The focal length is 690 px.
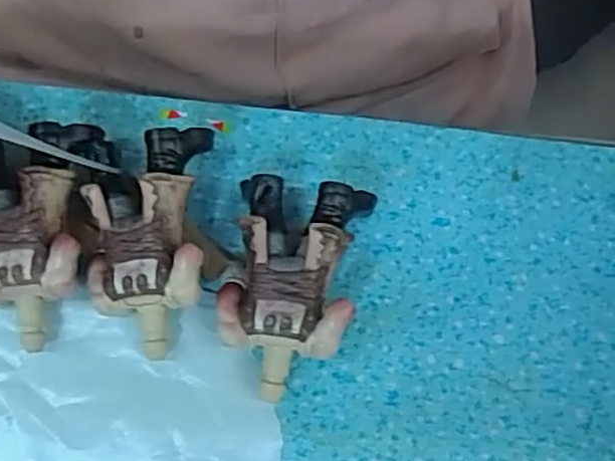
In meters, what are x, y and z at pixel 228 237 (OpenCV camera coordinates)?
(-0.024, 0.002, 0.205)

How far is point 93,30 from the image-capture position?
32.0 cm

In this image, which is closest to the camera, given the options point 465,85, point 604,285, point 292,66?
point 604,285

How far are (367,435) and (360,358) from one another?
0.021m

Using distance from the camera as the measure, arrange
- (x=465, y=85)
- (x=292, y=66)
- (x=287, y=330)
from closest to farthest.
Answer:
(x=287, y=330) → (x=292, y=66) → (x=465, y=85)

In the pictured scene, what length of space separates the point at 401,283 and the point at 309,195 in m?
0.039

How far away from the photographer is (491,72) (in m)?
0.398

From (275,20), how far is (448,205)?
0.522ft

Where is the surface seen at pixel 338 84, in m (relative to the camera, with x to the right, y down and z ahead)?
(0.015, -0.072, 0.354)

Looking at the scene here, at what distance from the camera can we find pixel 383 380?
191mm

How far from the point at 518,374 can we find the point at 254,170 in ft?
0.321

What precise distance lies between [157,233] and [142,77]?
167 mm

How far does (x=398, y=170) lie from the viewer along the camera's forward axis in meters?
0.212

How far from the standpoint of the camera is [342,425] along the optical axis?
0.616 feet

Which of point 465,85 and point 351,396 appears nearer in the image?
point 351,396

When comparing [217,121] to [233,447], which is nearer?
[233,447]

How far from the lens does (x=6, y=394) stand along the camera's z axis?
18.8 cm

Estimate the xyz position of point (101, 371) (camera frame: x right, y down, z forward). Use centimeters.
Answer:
(-5.8, 4.0, 19.1)

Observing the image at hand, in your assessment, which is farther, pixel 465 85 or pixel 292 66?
pixel 465 85

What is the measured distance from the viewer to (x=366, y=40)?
34.9cm

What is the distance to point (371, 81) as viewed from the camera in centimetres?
35.9

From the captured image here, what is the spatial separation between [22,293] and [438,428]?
4.69 inches

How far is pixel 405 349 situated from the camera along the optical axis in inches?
7.64
